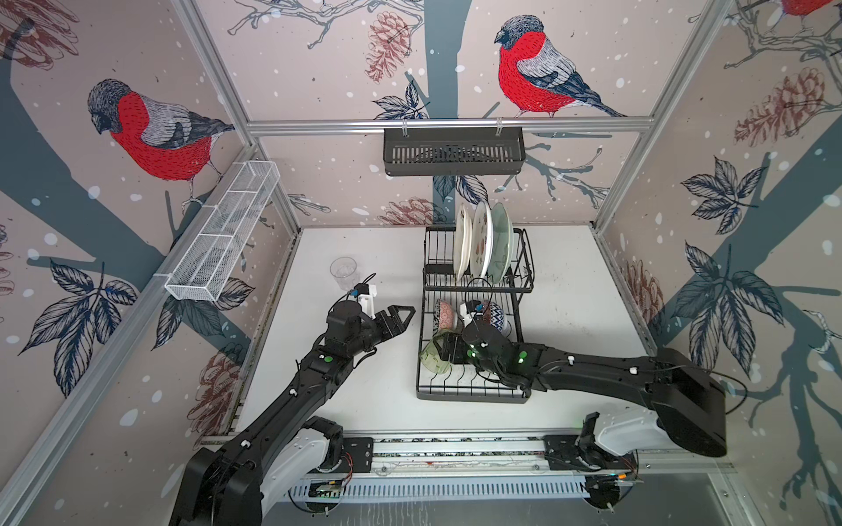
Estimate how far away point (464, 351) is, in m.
0.718
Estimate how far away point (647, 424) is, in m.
0.511
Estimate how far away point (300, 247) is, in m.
1.190
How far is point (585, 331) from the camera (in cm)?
95.2
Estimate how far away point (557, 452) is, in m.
0.741
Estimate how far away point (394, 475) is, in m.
0.723
